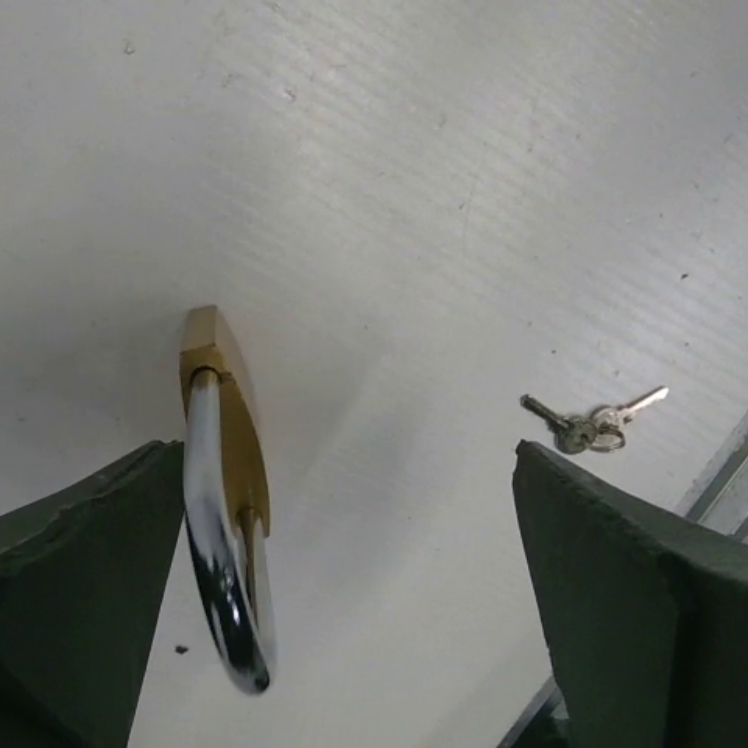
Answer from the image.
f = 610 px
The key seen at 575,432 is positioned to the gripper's right.
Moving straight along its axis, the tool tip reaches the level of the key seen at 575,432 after 0.05 m.
